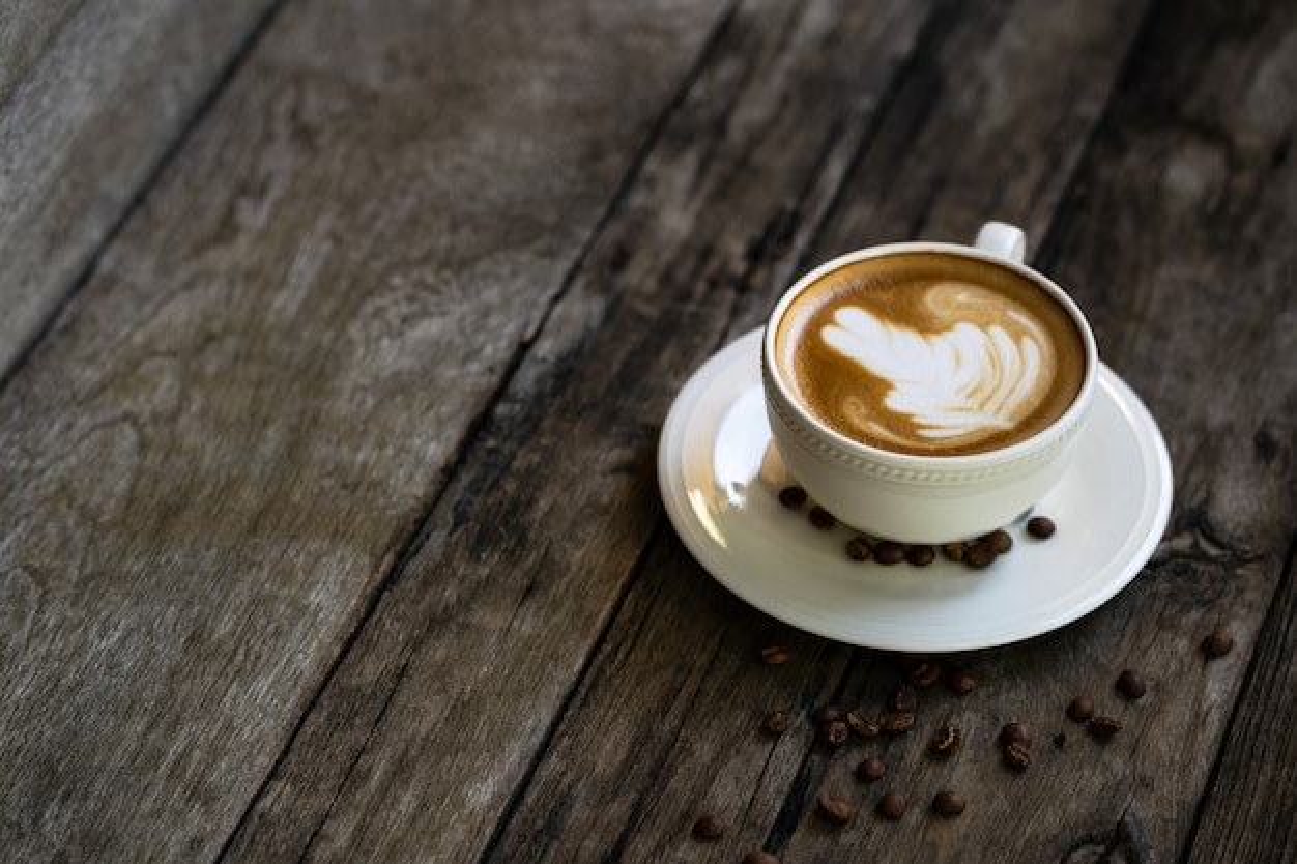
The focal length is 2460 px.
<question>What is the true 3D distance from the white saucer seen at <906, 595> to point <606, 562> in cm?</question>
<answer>9.8 centimetres</answer>
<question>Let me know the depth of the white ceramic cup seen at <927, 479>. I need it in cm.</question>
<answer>69.4 centimetres</answer>
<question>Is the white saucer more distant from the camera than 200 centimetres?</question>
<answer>No</answer>
